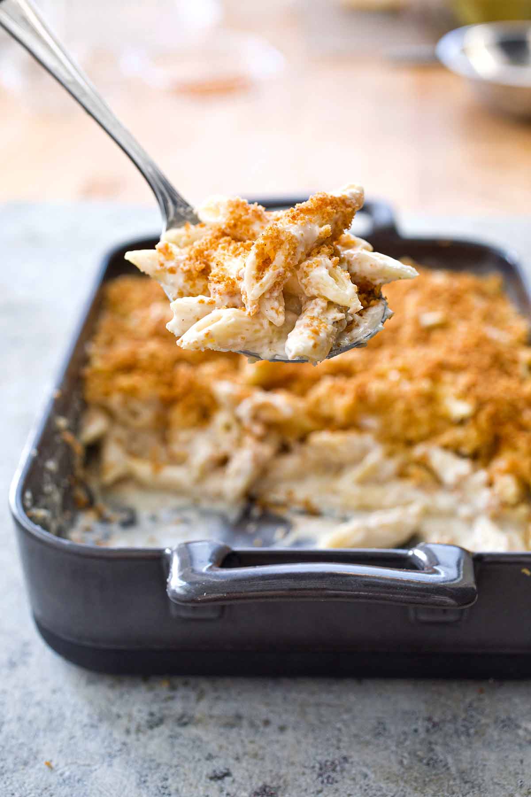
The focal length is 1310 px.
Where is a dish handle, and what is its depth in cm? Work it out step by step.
Pixel: (321, 574)
Opposite edges: (169, 574), (472, 576)
Size in pixels = √((472 − 169)² + (576 − 574)²) = 303 px
Physical size ≈ 11.4 cm
Depth = focal length × physical size / size in pixels = 1310 × 11.4 / 303 = 49.3 cm
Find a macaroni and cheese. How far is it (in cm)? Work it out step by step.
Pixel: (271, 278)
Opposite edges: (126, 257), (412, 276)
Size in pixels = √((412 − 126)² + (276 − 257)²) = 287 px
Physical size ≈ 11.2 cm
Depth = focal length × physical size / size in pixels = 1310 × 11.2 / 287 = 51.1 cm
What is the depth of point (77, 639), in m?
0.547
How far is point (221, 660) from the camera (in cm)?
54.7
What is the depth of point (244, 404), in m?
0.652
